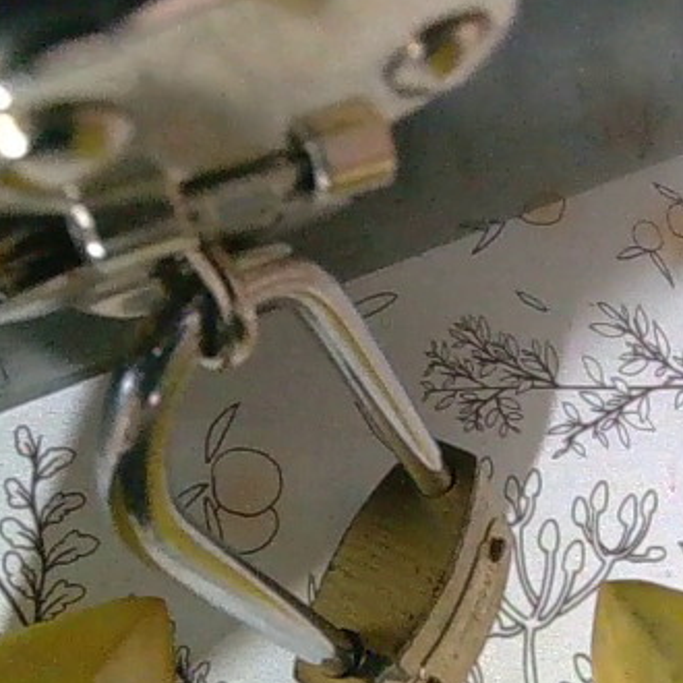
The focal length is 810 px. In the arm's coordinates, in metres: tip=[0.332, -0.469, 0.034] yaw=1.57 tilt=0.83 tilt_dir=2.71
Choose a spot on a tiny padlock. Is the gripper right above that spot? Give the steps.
Tiny padlock: pixel (390, 636)
Going straight down, the gripper lands at: (382, 627)
Error right in the image ≈ -0.003 m
Error up in the image ≈ 0.000 m
Image right, in the arm's axes = (cos(yaw), sin(yaw)) = (cos(1.57), sin(1.57)) = (0.001, 1.000)
Image up, in the arm's axes = (-sin(yaw), cos(yaw)) = (-1.000, 0.001)
Move = error right × image right + error up × image up = -0.003 × (0.001, 1.000) + 0.000 × (-1.000, 0.001) = (0.000, -0.003) m
New position = tip + move = (0.332, -0.469) + (0.000, -0.003) = (0.332, -0.472) m
Length of the move = √(0.000² + (-0.003)²) = 0.003 m
Lined up (within 0.02 m)? 0.003 < 0.02, so yes
